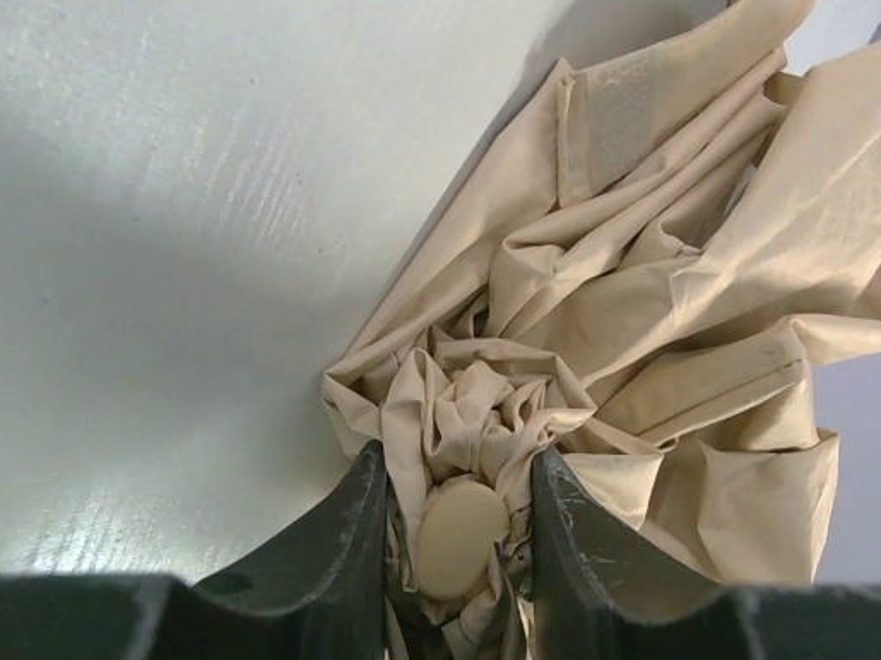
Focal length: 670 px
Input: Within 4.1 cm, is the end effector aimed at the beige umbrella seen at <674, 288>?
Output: no
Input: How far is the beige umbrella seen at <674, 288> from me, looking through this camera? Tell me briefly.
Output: 16.0 cm from the camera.
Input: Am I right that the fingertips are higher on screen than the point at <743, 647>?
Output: Yes.
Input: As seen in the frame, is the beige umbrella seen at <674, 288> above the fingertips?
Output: Yes.
